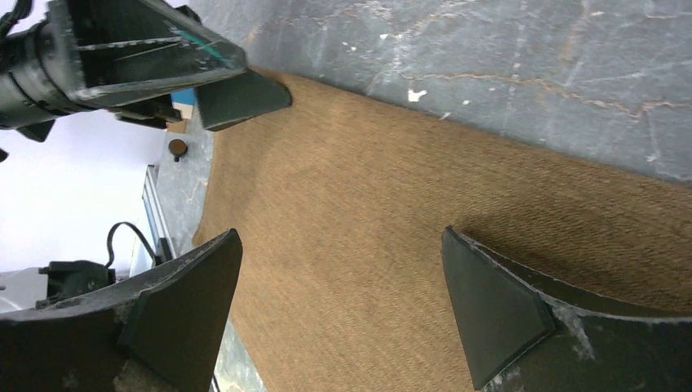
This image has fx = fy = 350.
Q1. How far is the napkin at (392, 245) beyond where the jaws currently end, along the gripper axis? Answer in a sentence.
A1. I'd say 0.7 inches.

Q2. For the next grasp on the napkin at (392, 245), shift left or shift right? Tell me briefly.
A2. Right!

